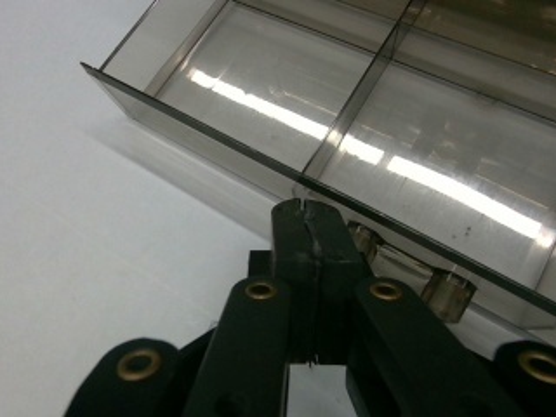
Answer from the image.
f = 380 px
**Looking at this photo, what's the depth of point (x=553, y=190)?**
Around 118 mm.

**Figure out whether point (x=357, y=330) or point (x=318, y=138) is nearer the camera.**
I'd say point (x=357, y=330).

**How far back from the lens is point (x=395, y=238)?**
86 mm or so.

**Work out how far point (x=52, y=334) is from the camera's viewpoint.**
Approximately 120 mm.

